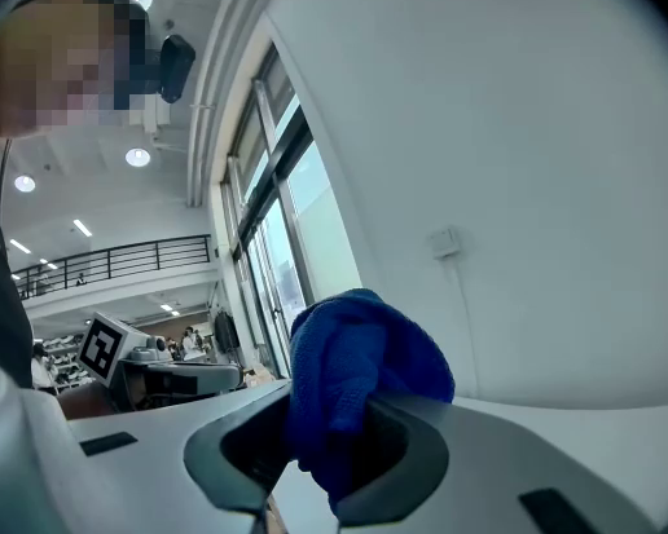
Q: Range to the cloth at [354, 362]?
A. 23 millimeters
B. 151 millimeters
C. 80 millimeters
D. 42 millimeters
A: C.
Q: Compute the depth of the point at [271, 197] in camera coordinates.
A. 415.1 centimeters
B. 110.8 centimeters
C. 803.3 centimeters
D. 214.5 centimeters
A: D.
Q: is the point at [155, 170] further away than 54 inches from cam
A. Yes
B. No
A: A.
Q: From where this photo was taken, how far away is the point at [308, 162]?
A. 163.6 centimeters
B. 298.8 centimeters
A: A.
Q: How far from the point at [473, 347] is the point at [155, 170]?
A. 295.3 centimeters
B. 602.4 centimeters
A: B.
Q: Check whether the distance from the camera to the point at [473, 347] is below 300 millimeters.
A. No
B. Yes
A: A.
